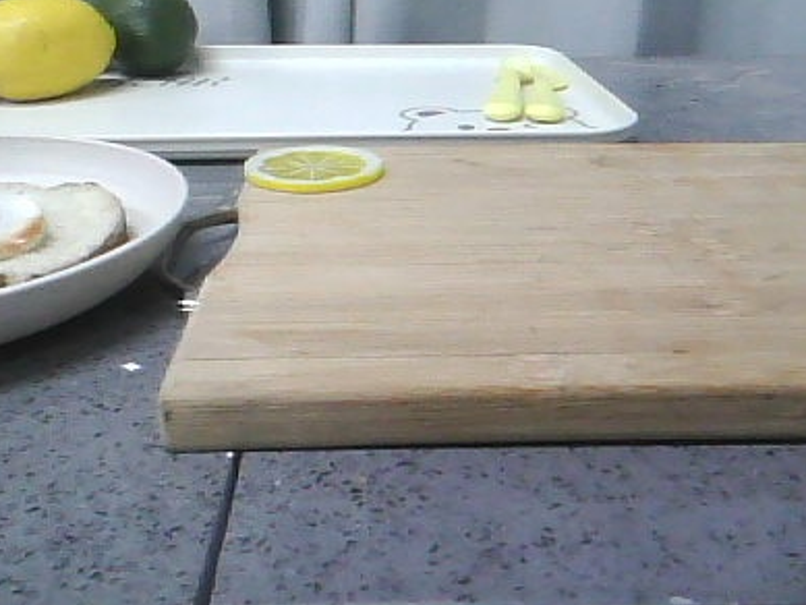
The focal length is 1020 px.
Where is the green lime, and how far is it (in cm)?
(158, 25), 65.7 cm
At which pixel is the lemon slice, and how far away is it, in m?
(355, 168), 0.414 m
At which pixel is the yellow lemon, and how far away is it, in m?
(30, 44), 0.589 m
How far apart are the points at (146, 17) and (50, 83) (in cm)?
8.5
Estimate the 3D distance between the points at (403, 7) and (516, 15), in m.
0.105
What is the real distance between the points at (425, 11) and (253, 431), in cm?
62.1
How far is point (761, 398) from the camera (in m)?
0.259
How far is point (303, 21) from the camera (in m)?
0.788
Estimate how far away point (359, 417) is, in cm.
25.7
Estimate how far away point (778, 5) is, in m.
0.835
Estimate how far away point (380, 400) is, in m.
0.255
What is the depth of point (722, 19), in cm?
87.2
